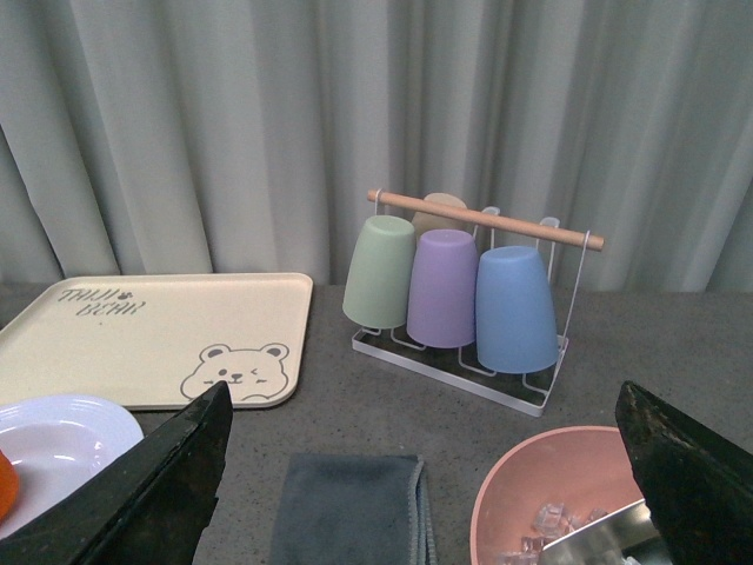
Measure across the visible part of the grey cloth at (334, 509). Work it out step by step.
True size ≈ 12.2 cm
Edges: (279, 509), (428, 509)
Apparent size = 428 - 279 = 149 px
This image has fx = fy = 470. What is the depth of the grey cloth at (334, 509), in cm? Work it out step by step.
Depth = focal length * true size / apparent size = 470 * 12.2 / 149 = 38.5 cm
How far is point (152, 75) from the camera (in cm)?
57.0
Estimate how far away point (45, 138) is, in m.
0.60
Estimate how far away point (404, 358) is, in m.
0.54
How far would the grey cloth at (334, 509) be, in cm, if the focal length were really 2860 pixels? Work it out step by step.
Depth = focal length * true size / apparent size = 2860 * 12.2 / 149 = 234.2 cm
